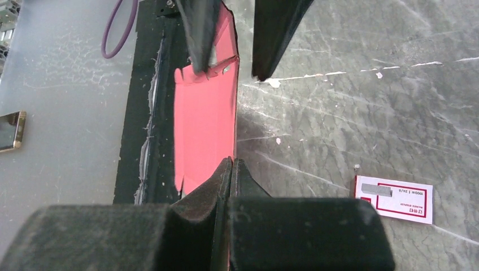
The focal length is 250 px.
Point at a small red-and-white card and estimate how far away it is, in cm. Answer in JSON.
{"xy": [400, 200], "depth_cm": 24.1}
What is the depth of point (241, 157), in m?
0.32
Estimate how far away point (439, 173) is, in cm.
24.8
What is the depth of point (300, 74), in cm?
32.2
